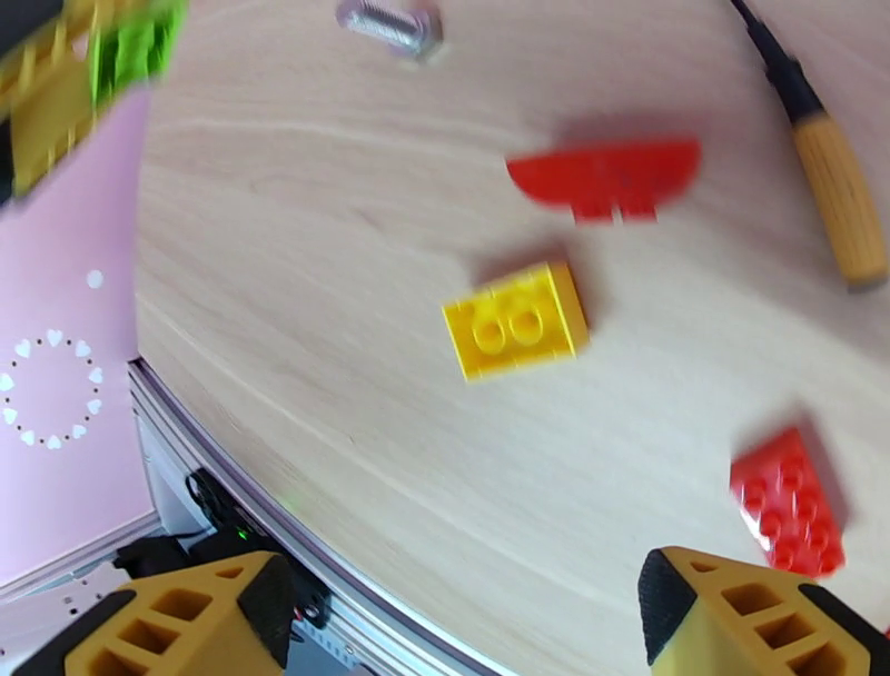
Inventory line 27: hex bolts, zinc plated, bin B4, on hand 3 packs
Question: What is the real-world size of the yellow brick at (517, 322) at its longest, in m? Just the number.
Answer: 0.05

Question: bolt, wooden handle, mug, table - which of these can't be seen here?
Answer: mug

Question: Looking at the yellow brick at (517, 322), how wide is it, in m? Just the number.
Answer: 0.03

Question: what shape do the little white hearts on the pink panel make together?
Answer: a ring

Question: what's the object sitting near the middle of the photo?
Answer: a yellow toy brick

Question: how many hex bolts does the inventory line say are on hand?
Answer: 3 packs

